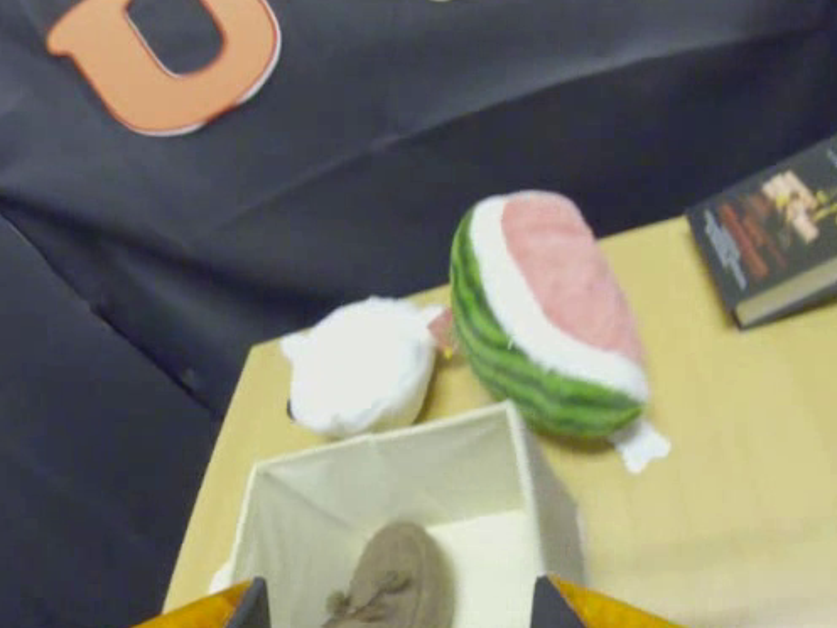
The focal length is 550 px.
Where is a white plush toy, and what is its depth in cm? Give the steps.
Pixel: (365, 355)
Endpoints: (293, 377), (435, 356)
Apparent size = sqrt((435 - 293)**2 + (377 - 356)**2) = 144 px
True size ~ 14.3 cm
Depth = focal length * true size / apparent size = 550 * 14.3 / 144 = 54.6 cm
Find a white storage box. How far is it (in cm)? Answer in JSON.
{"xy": [454, 473], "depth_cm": 36.4}
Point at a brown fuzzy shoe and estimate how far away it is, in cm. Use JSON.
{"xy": [387, 625], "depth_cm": 34.5}
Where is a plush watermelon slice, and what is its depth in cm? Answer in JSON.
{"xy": [544, 321], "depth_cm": 40.2}
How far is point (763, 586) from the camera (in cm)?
27.6
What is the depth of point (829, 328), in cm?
38.8
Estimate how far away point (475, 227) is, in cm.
50.2
